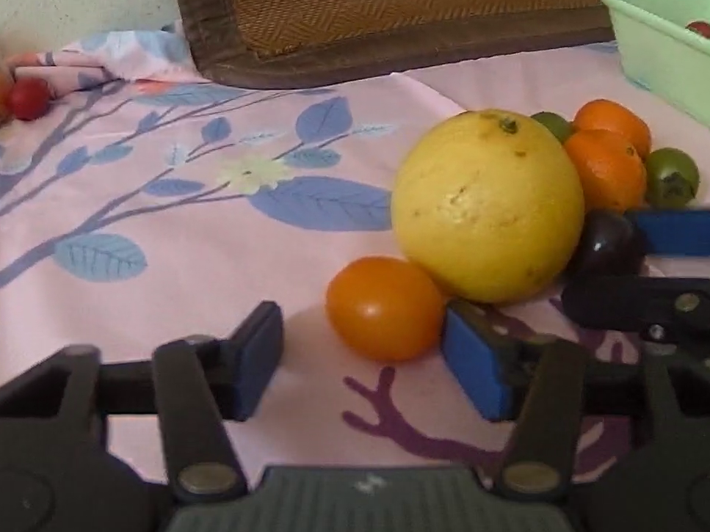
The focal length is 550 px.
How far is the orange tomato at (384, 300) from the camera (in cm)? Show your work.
Real span ~ 3.1 cm
Edges: (374, 361), (393, 257)
Span in pixels = sqrt((393 - 374)**2 + (361 - 257)**2) = 106 px
Distance = focal length * real span / span in pixels = 550 * 3.1 / 106 = 16.1 cm
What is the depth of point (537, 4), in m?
0.424
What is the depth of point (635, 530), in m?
0.047
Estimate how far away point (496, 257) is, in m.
0.154
